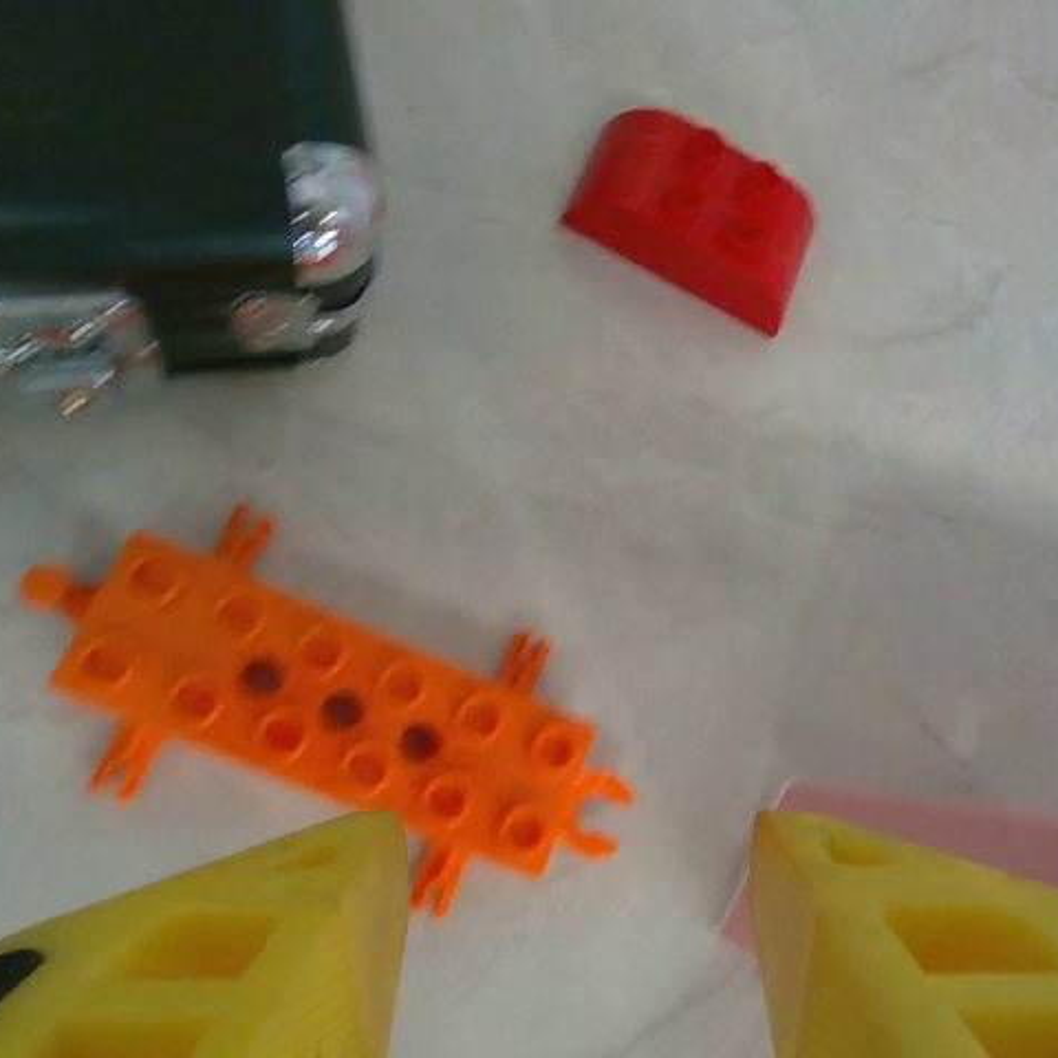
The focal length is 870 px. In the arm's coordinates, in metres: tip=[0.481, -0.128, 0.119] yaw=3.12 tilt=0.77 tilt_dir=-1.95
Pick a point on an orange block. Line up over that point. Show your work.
Orange block: at (190, 649)
Where the gripper would land: (445, 818)
Gap right in the picture ≈ -0.048 m
Gap up in the picture ≈ 0.030 m
Picture right, in the arm's axes = (cos(yaw), sin(yaw)) = (cos(3.12), sin(3.12)) = (-1.000, 0.022)
Picture up, in the arm's axes = (-sin(yaw), cos(yaw)) = (-0.022, -1.000)
Move = gap right × picture right + gap up × picture up = -0.048 × (-1.000, 0.022) + 0.030 × (-0.022, -1.000) = (0.047, -0.031) m
Goal = tip + move = (0.481, -0.128) + (0.047, -0.031) = (0.528, -0.159) m
Distance to move = √(0.047² + (-0.031)²) = 0.056 m
Lined up already (within 0.02 m)? 0.056 ≥ 0.02, so no
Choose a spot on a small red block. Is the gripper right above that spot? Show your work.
Small red block: at (668, 197)
Where the gripper would land: (445, 818)
Gap right in the picture ≈ 0.047 m
Gap up in the picture ≈ 0.140 m
Picture right, in the arm's axes = (cos(yaw), sin(yaw)) = (cos(3.12), sin(3.12)) = (-1.000, 0.022)
Picture up, in the arm's axes = (-sin(yaw), cos(yaw)) = (-0.022, -1.000)
Move = gap right × picture right + gap up × picture up = 0.047 × (-1.000, 0.022) + 0.140 × (-0.022, -1.000) = (-0.050, -0.139) m
Goal = tip + move = (0.481, -0.128) + (-0.050, -0.139) = (0.431, -0.267) m
Distance to move = √((-0.050)² + (-0.139)²) = 0.148 m
Lined up (within 0.02 m)? 0.148 ≥ 0.02, so no
